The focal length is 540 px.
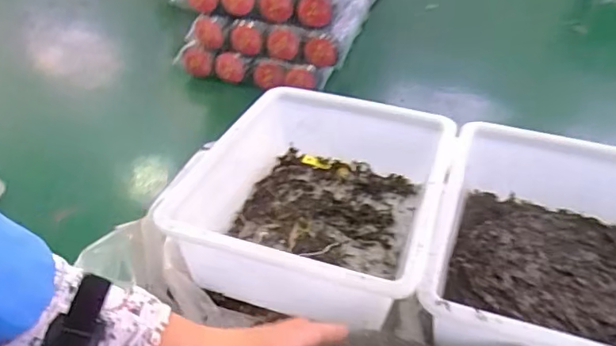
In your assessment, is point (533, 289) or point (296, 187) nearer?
point (533, 289)

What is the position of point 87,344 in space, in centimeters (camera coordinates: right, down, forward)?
(-15.5, 12.0, 37.4)

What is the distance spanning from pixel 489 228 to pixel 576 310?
150mm

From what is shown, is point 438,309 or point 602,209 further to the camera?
point 602,209

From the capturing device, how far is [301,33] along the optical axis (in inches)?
98.40

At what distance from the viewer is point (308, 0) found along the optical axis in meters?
2.436

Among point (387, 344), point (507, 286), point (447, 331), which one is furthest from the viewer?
point (507, 286)

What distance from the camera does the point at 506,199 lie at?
0.787 meters

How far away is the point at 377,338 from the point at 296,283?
0.340 feet

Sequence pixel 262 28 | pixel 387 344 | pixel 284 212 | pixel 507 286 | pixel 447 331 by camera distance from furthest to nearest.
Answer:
pixel 262 28
pixel 284 212
pixel 507 286
pixel 447 331
pixel 387 344

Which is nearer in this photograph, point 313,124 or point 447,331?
point 447,331

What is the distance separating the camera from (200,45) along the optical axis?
2667 millimetres

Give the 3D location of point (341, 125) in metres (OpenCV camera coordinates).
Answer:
(0.051, -0.072, 0.833)

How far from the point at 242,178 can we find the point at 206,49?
208.2 cm

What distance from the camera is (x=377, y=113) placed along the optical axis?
31.82 inches

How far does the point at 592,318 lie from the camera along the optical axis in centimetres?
54.3

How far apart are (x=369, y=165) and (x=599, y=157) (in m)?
0.321

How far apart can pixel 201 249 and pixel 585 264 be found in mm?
430

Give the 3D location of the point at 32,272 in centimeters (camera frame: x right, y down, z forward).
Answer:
(-16.4, 6.0, 32.1)

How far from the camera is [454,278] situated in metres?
0.608

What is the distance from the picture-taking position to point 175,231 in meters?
0.557

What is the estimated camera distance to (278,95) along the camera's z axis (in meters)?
0.851

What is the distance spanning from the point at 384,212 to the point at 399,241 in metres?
0.060
